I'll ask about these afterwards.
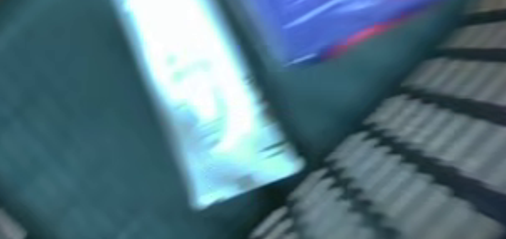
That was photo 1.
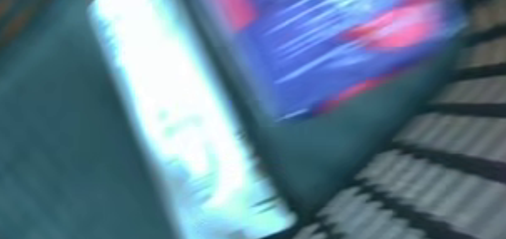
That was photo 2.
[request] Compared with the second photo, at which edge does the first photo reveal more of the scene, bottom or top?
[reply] Bottom
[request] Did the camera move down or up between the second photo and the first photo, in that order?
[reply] Down
